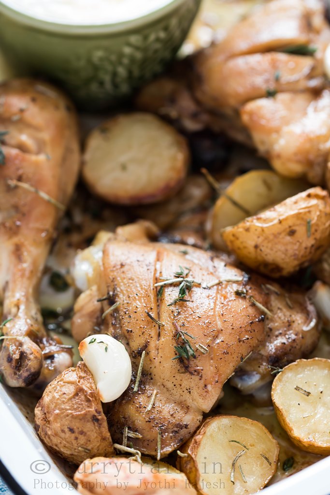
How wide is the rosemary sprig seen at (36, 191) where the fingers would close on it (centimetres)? Approx. 0.2 centimetres
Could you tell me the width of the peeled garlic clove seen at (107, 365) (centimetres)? Approx. 1.6 centimetres
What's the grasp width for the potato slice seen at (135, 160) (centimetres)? Approx. 4.7 centimetres
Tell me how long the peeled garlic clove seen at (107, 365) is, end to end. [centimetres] Approx. 2.6 centimetres
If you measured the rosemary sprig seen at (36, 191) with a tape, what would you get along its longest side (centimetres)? Approx. 3.0 centimetres
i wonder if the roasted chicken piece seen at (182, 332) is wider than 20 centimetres No
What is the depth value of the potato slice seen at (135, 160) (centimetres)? Approx. 43.3 centimetres
